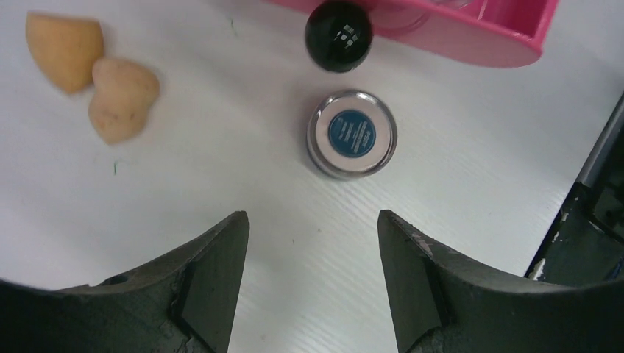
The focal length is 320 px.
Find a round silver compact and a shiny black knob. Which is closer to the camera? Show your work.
Round silver compact: at (352, 126), depth: about 22.6 cm
Shiny black knob: at (338, 29), depth: about 13.1 cm
Compare the depths: 13.1 < 22.6
Answer: shiny black knob
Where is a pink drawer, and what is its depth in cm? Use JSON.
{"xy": [488, 33], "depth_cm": 12.5}
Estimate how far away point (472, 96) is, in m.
0.268
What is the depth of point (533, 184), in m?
0.267
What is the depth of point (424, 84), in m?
0.263
